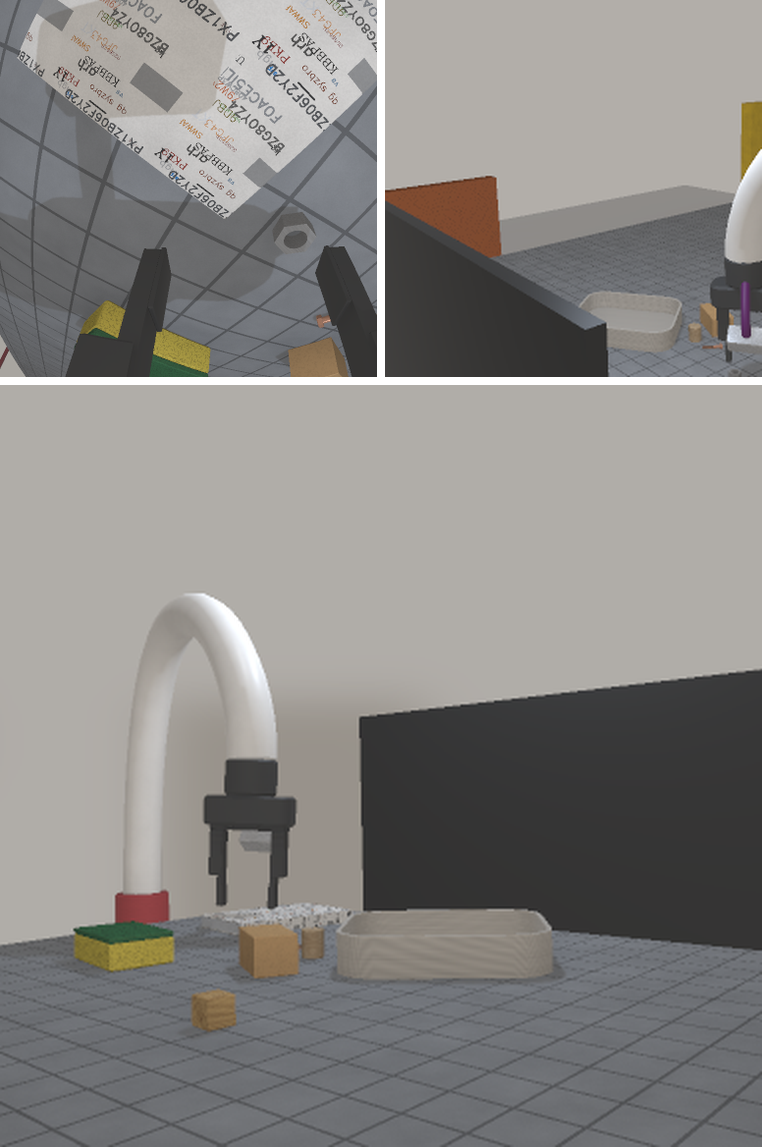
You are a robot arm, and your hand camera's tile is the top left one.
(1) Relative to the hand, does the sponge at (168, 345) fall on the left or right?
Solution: Left
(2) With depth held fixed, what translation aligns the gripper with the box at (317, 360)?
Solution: Right by 7.7 centimetres and down by 15.7 centimetres
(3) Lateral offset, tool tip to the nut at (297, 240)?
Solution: Right by 3.1 centimetres
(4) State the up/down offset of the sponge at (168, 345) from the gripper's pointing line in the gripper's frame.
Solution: Down by 13.6 centimetres
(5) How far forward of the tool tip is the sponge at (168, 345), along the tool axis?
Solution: 2.7 centimetres
